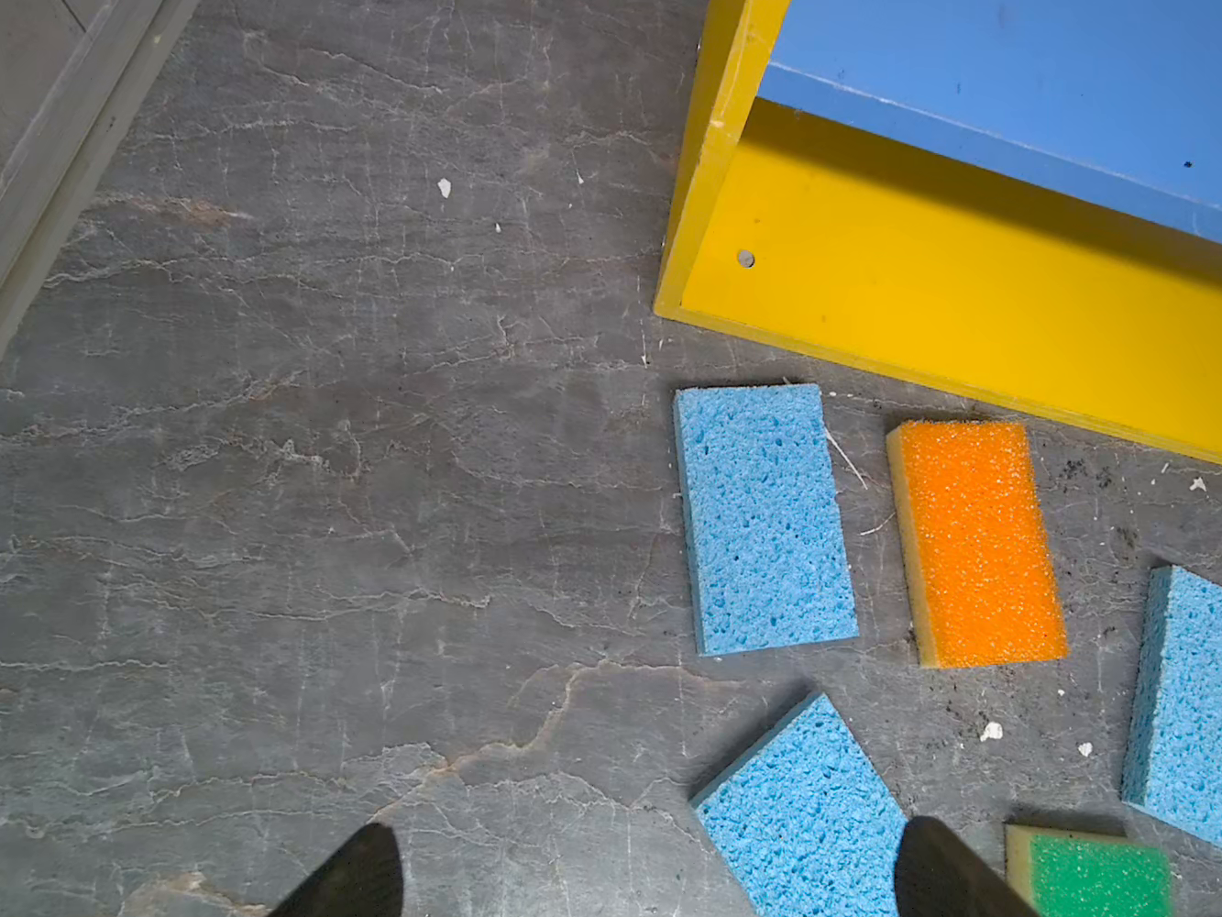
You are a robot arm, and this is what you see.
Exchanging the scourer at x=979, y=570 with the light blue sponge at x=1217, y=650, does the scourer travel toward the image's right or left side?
right
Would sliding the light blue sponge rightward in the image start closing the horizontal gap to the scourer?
no
